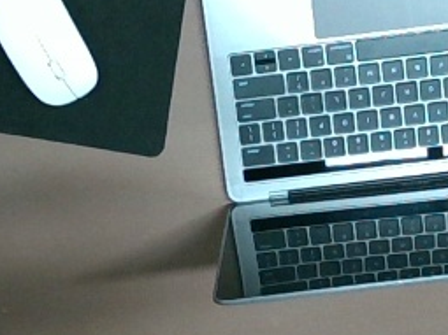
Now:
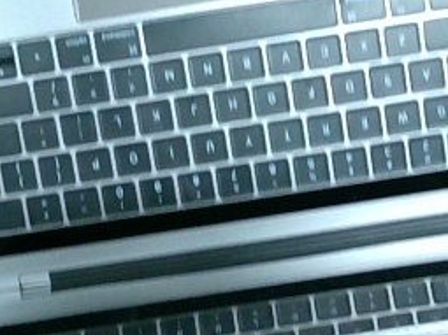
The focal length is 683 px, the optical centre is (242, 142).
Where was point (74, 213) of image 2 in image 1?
[306, 154]
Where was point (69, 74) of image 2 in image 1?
[308, 70]
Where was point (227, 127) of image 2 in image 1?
[402, 105]
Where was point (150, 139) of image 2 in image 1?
[355, 111]
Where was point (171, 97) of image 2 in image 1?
[370, 86]
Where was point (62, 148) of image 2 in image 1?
[301, 115]
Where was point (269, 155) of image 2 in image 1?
[427, 123]
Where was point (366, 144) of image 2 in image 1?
out of view
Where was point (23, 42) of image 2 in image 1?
[281, 50]
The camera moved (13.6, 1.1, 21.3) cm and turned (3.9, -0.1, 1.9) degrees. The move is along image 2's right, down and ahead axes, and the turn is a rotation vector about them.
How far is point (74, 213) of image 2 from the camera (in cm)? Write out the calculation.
Same point in image 1: (306, 154)
Lens distortion: small
Without the rotation = (306, 154) rotated by (-3.9, 0.1, -1.9) degrees = (309, 198)
Parallax in x = 309 − 74 = 235 px
Pixels from centre = 309 − 242 = 67 px
Depth = (focal length × move right − pixels from centre × move ahead) ÷ parallax = (683 × 13.6 − 67 × 21.3) ÷ 235 = (9288.8 − 1427.1) ÷ 235 = 7861.7 ÷ 235 = 33.5 cm
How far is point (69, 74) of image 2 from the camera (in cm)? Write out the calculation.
Same point in image 1: (308, 70)
Lens distortion: small
Without the rotation = (308, 70) rotated by (-3.9, 0.1, -1.9) degrees = (307, 115)
Parallax in x = 307 − 69 = 238 px
Pixels from centre = 307 − 242 = 65 px
Depth = (focal length × move right − pixels from centre × move ahead) ÷ parallax = (683 × 13.6 − 65 × 21.3) ÷ 238 = (9288.8 − 1384.5) ÷ 238 = 7904.3 ÷ 238 = 33.2 cm
